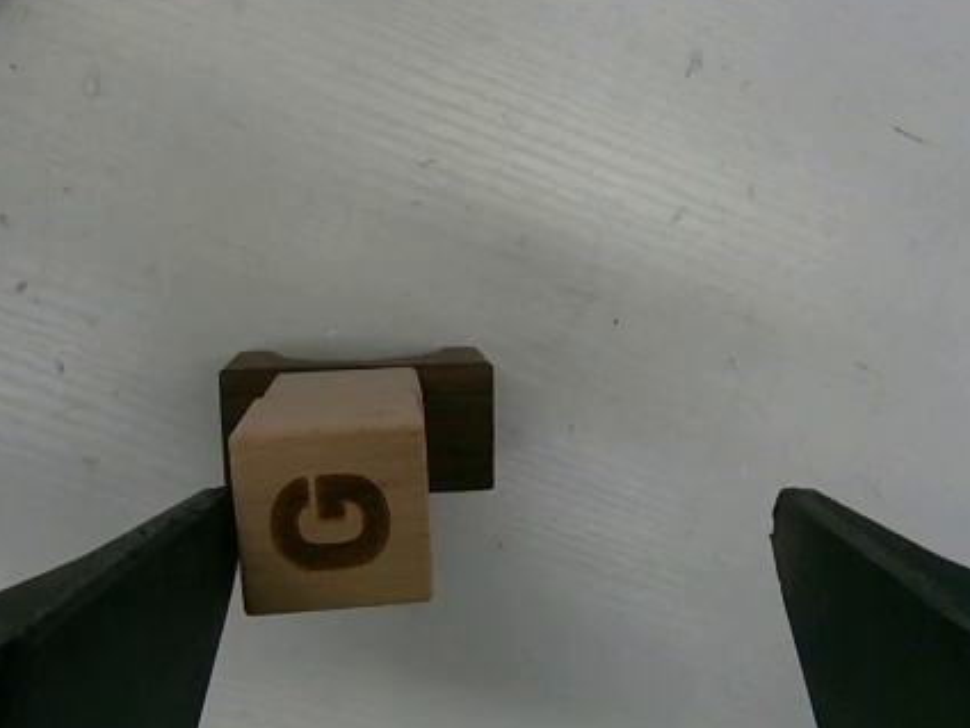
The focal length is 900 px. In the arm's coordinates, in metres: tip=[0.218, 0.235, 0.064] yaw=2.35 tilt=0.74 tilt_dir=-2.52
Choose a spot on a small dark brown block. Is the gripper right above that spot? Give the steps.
Small dark brown block: at (453, 375)
Going straight down, the gripper lands at: (480, 430)
Offset right in the image ~ -0.006 m
Offset up in the image ~ 0.012 m
Image right, in the arm's axes = (cos(yaw), sin(yaw)) = (cos(2.35), sin(2.35)) = (-0.703, 0.711)
Image up, in the arm's axes = (-sin(yaw), cos(yaw)) = (-0.711, -0.703)
Move = offset right * image right + offset up * image up = -0.006 * (-0.703, 0.711) + 0.012 * (-0.711, -0.703) = (-0.004, -0.013) m
New position = tip + move = (0.218, 0.235) + (-0.004, -0.013) = (0.214, 0.222) m
Length of the move = sqrt((-0.004)**2 + (-0.013)**2) = 0.014 m
Lined up (within 0.02 m)? 0.014 < 0.02, so yes
